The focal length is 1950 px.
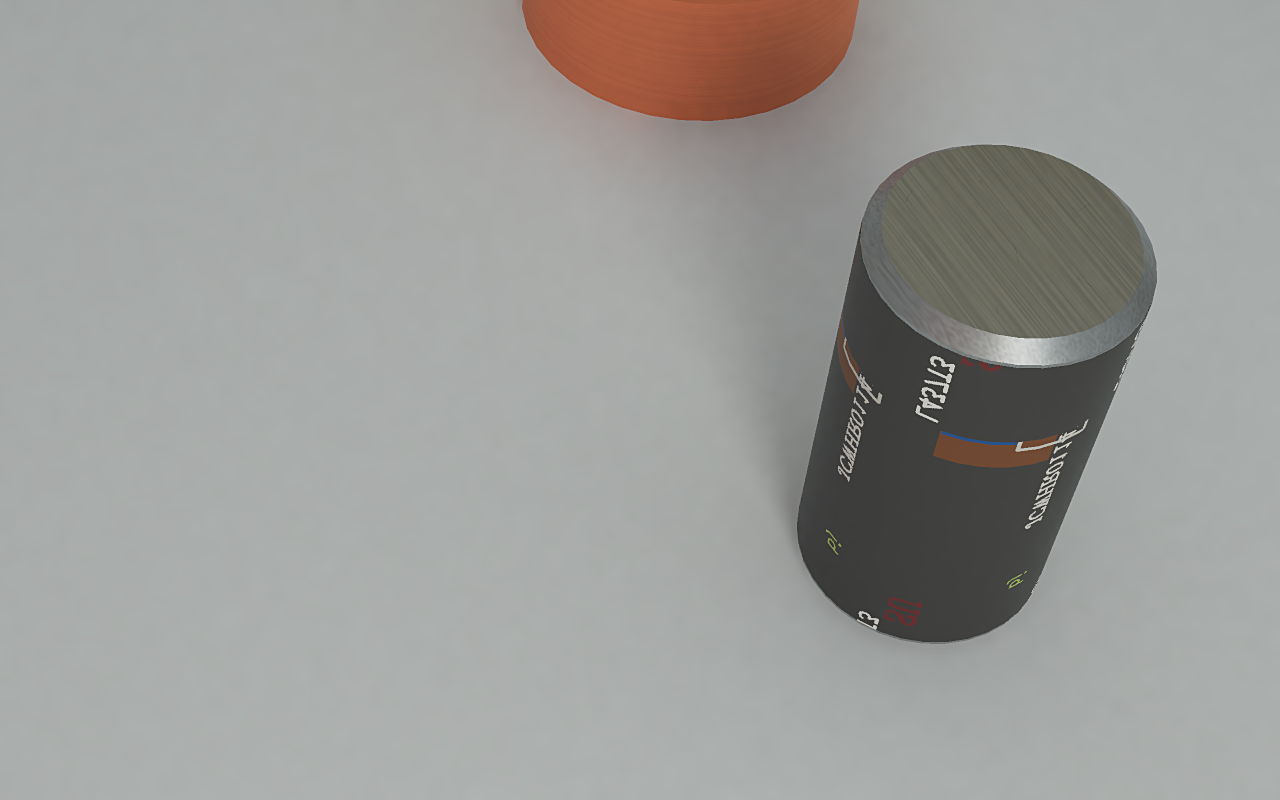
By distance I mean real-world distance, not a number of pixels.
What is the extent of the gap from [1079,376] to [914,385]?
0.035 meters

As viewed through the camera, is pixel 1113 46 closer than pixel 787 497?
No

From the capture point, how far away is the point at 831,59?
0.631 m

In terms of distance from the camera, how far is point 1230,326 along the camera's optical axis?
1.904ft

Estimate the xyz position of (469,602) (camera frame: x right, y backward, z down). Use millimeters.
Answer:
(-44, -505, 53)

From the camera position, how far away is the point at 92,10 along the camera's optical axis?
635mm

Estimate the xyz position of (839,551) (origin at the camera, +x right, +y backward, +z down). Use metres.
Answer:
(0.050, -0.490, 0.038)

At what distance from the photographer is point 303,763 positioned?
0.474 metres

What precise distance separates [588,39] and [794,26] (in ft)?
0.211

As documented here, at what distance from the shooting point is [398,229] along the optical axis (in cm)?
58.4

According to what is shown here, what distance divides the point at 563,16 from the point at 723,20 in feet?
0.180

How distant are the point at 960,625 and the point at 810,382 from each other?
0.308 feet

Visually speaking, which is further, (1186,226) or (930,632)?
(1186,226)

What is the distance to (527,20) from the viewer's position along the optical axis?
640mm

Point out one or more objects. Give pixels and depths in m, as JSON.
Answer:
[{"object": "can", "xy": [968, 386], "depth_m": 0.420}]

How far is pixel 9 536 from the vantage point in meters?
0.509

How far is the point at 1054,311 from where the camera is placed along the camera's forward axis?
0.416 meters

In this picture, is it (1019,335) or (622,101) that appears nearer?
(1019,335)
